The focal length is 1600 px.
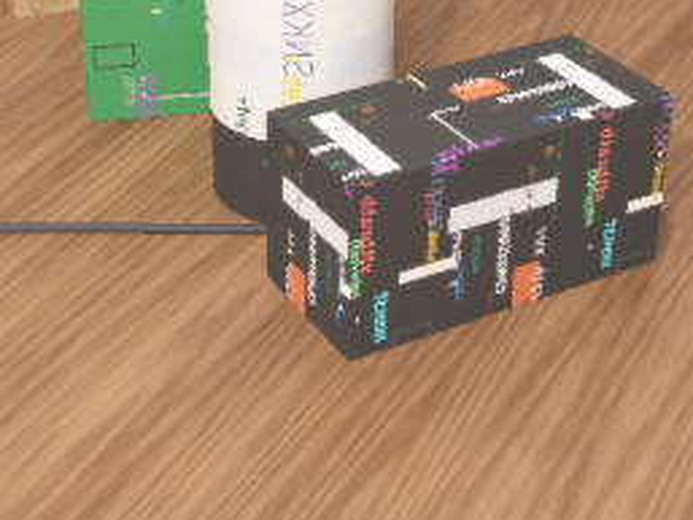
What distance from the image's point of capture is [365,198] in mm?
554

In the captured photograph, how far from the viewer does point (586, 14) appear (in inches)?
33.37

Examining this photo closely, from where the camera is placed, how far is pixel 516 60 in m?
0.631

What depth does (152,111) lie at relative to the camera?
0.742 meters

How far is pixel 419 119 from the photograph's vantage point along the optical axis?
58.9 cm

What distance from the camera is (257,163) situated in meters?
0.653

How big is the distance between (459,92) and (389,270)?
0.078m

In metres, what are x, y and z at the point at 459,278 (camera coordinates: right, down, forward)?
(0.041, 0.007, 0.597)

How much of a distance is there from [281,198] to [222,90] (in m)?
0.070

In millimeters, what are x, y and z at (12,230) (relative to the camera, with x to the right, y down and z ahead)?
(-137, -12, 655)

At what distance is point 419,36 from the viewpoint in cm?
82.3

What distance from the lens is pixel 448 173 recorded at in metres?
0.569

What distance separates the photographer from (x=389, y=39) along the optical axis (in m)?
0.647

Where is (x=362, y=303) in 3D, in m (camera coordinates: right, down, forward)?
(0.006, 0.015, 0.578)
